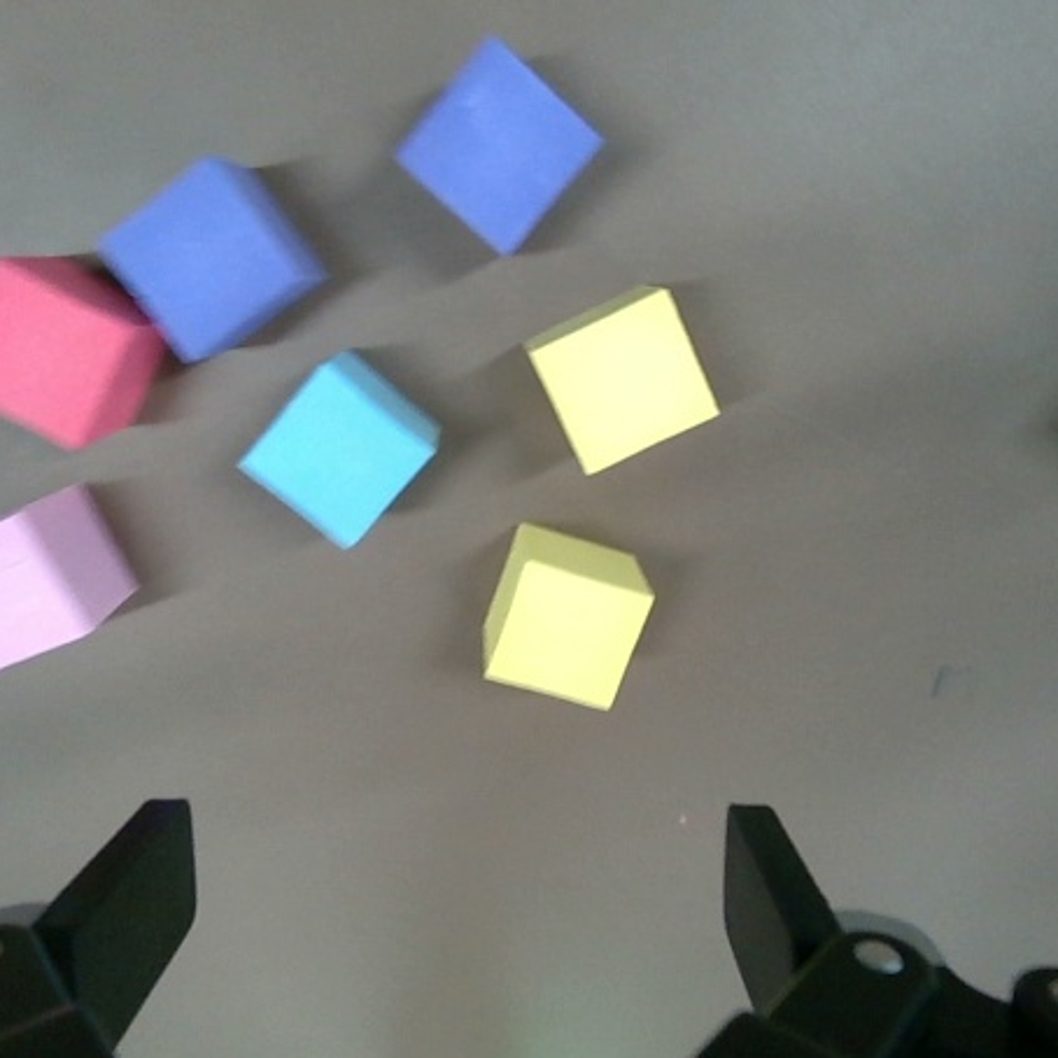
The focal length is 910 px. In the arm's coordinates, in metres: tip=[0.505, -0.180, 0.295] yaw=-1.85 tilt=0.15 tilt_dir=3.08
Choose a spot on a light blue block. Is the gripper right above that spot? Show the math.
Light blue block: pixel (346, 446)
Going straight down, the gripper lands at: (474, 494)
Gap right in the image: about -0.054 m
Gap up in the image: about 0.036 m
Image right, in the arm's axes = (cos(yaw), sin(yaw)) = (cos(-1.85), sin(-1.85)) = (-0.276, -0.961)
Image up, in the arm's axes = (-sin(yaw), cos(yaw)) = (0.961, -0.276)
Move = gap right * image right + gap up * image up = -0.054 * (-0.276, -0.961) + 0.036 * (0.961, -0.276) = (0.049, 0.042) m
New position = tip + move = (0.505, -0.180) + (0.049, 0.042) = (0.554, -0.138) m
Length of the move = sqrt(0.049^2 + 0.042^2) = 0.065 m
Lined up (within 0.02 m)? 0.065 >= 0.02, so no
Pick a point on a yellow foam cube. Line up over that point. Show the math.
Yellow foam cube: pixel (618, 369)
Going straight down, the gripper lands at: (474, 494)
Gap right in the image: about 0.063 m
Gap up in the image: about 0.067 m
Image right, in the arm's axes = (cos(yaw), sin(yaw)) = (cos(-1.85), sin(-1.85)) = (-0.276, -0.961)
Image up, in the arm's axes = (-sin(yaw), cos(yaw)) = (0.961, -0.276)
Move = gap right * image right + gap up * image up = 0.063 * (-0.276, -0.961) + 0.067 * (0.961, -0.276) = (0.047, -0.079) m
New position = tip + move = (0.505, -0.180) + (0.047, -0.079) = (0.552, -0.259) m
Length of the move = sqrt(0.047^2 + (-0.079)^2) = 0.092 m
Lined up before moving (within 0.02 m)? 0.092 >= 0.02, so no
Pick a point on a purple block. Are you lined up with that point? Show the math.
Purple block: pixel (24, 586)
Going straight down, the gripper lands at: (474, 494)
Gap right in the image: about -0.201 m
Gap up in the image: about -0.023 m
Image right, in the arm's axes = (cos(yaw), sin(yaw)) = (cos(-1.85), sin(-1.85)) = (-0.276, -0.961)
Image up, in the arm's axes = (-sin(yaw), cos(yaw)) = (0.961, -0.276)
Move = gap right * image right + gap up * image up = -0.201 * (-0.276, -0.961) + (-0.023) * (0.961, -0.276) = (0.033, 0.200) m
New position = tip + move = (0.505, -0.180) + (0.033, 0.200) = (0.538, 0.020) m
Length of the move = sqrt(0.033^2 + 0.200^2) = 0.203 m
Lined up (within 0.02 m)? 0.203 >= 0.02, so no
